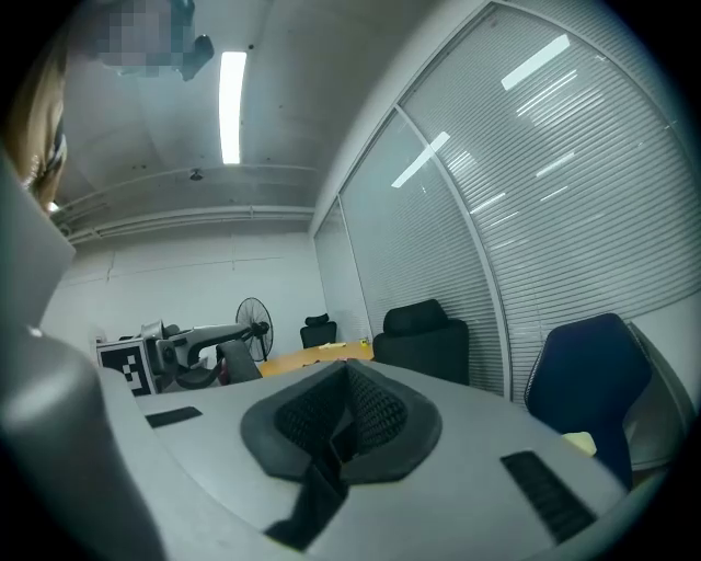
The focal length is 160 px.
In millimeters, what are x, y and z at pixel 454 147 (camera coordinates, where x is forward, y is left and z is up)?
(662, -546, 679)

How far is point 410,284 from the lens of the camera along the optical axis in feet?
3.545

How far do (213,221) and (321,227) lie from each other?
5.330ft

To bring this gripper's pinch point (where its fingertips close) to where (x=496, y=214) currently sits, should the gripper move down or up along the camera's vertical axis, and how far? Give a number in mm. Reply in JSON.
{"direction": "up", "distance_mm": 324}

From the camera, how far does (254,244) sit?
7.962ft

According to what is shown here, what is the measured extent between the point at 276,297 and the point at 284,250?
78.8 cm

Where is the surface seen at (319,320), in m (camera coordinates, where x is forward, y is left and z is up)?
(2.163, 0.429, -0.609)

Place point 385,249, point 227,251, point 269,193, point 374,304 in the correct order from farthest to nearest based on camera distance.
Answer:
point 269,193, point 227,251, point 374,304, point 385,249

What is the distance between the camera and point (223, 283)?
2075mm

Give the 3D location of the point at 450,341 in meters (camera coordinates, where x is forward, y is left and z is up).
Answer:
(0.714, -0.492, -0.327)

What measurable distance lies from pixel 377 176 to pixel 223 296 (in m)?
2.454

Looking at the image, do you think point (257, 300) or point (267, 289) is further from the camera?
point (267, 289)

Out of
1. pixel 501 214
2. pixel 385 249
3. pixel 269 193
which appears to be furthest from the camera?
pixel 269 193

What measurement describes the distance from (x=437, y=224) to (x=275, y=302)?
2.255 m

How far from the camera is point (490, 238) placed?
0.611 m

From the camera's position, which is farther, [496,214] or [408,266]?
[408,266]

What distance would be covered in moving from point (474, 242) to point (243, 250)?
2.830 metres

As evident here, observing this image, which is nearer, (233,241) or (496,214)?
(496,214)

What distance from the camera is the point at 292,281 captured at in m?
2.474

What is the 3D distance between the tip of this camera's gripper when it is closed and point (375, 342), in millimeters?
916

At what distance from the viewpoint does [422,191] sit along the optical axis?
909 millimetres

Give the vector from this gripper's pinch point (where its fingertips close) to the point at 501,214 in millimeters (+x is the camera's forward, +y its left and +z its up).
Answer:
(444, -662, 320)

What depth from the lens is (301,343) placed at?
2.229 m

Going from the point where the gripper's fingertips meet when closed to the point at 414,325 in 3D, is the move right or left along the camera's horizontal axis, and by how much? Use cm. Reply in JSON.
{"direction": "right", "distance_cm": 35.9}

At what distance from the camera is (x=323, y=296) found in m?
2.555

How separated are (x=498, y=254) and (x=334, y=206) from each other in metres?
1.765

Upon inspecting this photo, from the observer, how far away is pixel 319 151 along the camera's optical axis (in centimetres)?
213.2
